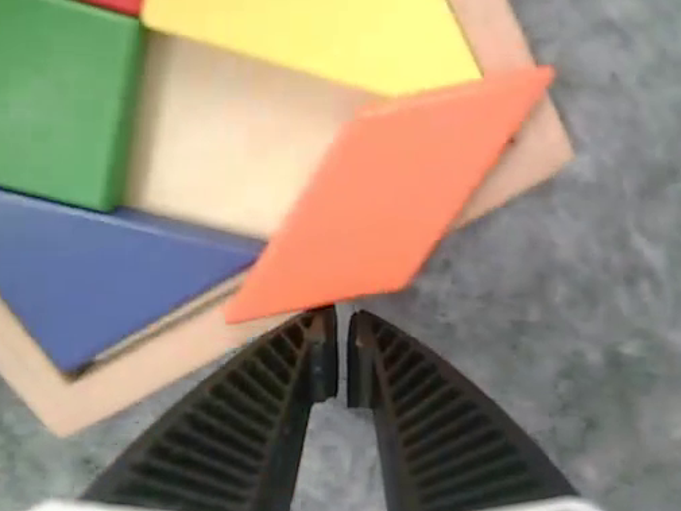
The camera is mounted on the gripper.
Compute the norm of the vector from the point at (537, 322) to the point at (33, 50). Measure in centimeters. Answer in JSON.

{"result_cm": 11.3}

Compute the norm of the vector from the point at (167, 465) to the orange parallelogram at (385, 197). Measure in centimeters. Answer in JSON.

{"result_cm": 5.4}

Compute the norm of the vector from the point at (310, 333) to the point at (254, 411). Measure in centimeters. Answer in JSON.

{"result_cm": 2.3}

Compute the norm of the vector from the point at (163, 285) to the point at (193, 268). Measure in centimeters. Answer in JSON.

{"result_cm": 0.7}

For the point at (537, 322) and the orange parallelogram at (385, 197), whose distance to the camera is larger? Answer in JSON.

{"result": "point at (537, 322)"}

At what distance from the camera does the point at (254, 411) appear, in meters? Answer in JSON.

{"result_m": 0.096}

